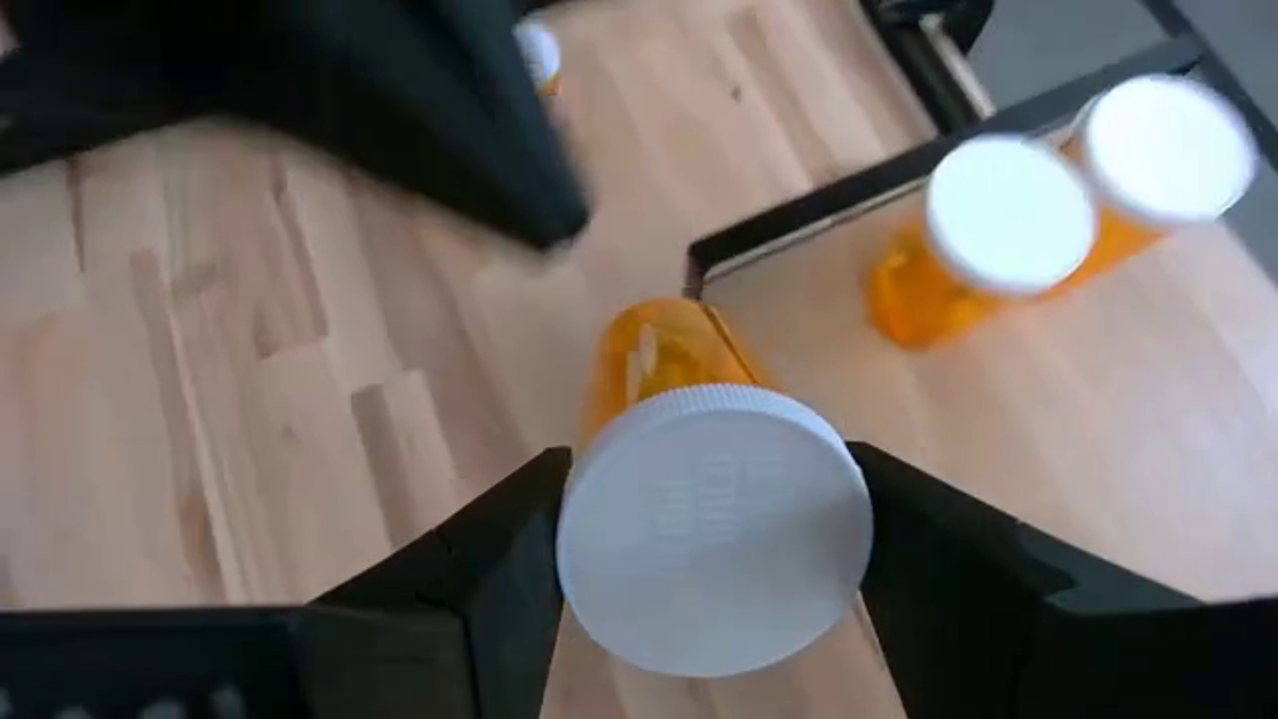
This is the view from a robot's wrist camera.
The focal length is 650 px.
With only the camera's flash as light, would the white cap at (715, 522) receive less flash light than the orange medicine bottle at (995, 246)?

No

Measured horizontally, which is nearer the right border of the photo: the orange medicine bottle at (995, 246) or the white cap at (715, 522)?

The orange medicine bottle

Would the horizontal pixel coordinate of the centre be smaller than that of the orange medicine bottle at (995, 246)?

Yes

